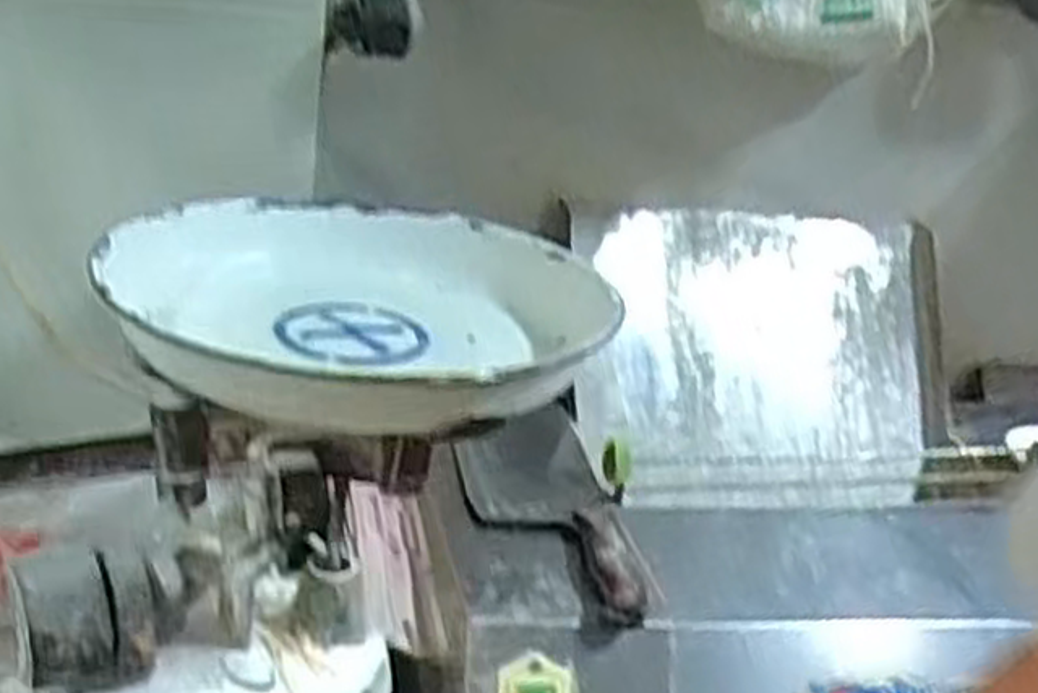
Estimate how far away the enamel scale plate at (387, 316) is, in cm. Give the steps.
Edge pixels: (89, 279), (623, 320)
Physical size ≈ 27.9 cm
Size in pixels = √((623 − 89)² + (320 − 279)²) = 536 px
Focal length ≈ 1250 px
Depth = focal length × physical size / size in pixels = 1250 × 27.9 / 536 = 65.1 cm
